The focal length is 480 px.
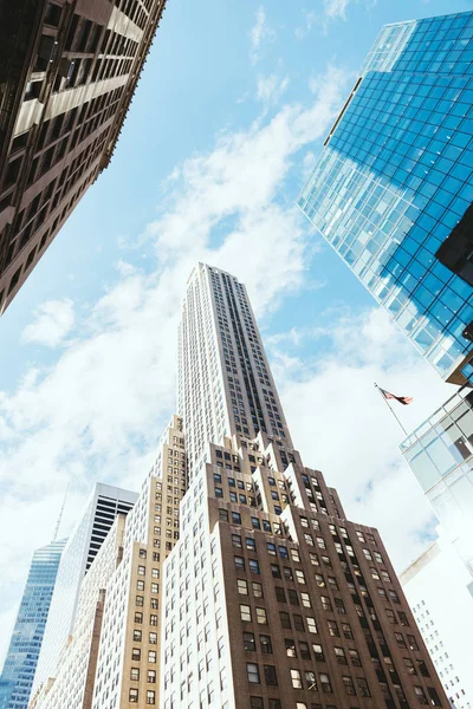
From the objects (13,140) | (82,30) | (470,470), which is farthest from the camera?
(470,470)

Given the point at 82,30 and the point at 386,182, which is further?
the point at 386,182

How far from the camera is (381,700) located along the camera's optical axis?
56250 mm

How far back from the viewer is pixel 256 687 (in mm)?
51312

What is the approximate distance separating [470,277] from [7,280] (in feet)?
123

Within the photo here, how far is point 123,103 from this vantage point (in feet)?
208

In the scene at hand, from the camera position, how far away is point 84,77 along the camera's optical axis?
34.1 m

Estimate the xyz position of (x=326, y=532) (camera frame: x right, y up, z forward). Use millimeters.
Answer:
(14790, -29097, 79188)

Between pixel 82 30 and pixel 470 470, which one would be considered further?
pixel 470 470

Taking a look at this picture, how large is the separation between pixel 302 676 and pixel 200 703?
12.0 meters

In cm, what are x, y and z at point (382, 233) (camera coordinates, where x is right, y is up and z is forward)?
(1738, 1443, 5766)

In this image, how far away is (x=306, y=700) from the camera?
52219mm

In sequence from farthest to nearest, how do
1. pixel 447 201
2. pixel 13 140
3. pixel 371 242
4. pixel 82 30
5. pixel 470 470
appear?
pixel 371 242 → pixel 447 201 → pixel 470 470 → pixel 82 30 → pixel 13 140

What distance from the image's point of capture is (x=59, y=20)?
78.4ft

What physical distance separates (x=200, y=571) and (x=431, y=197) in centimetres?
5659

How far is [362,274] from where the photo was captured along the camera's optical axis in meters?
60.2

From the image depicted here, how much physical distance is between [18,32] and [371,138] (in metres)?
59.2

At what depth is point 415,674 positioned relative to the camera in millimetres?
62594

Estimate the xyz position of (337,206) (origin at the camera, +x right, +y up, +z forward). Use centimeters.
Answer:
(1485, 2179, 7112)

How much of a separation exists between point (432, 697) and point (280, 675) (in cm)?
2176

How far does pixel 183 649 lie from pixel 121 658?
2008 centimetres

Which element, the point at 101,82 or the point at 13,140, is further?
the point at 101,82

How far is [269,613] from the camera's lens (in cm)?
6022
